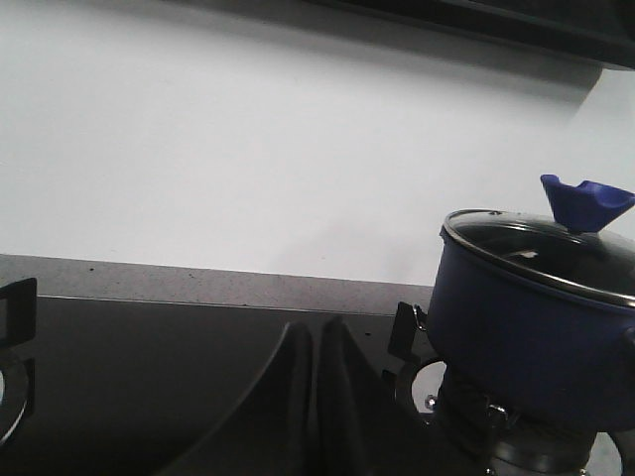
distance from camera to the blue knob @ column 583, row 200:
0.303 m
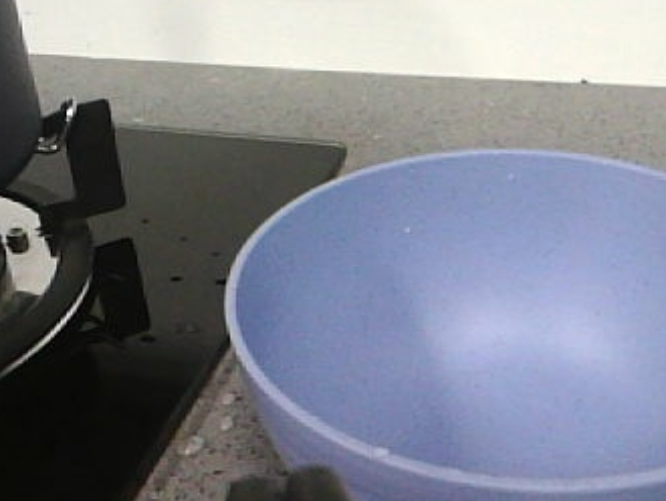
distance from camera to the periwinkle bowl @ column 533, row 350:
0.323 m
